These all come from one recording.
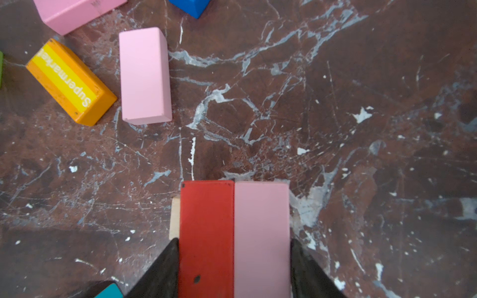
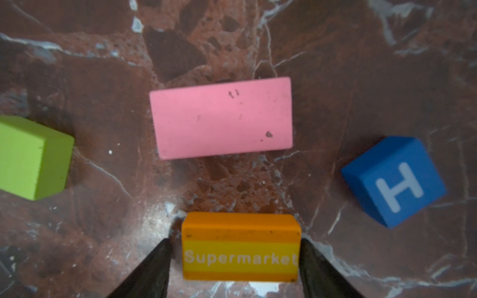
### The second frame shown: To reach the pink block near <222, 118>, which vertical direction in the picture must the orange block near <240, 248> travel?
up

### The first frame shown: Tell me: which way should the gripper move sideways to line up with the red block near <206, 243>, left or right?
left

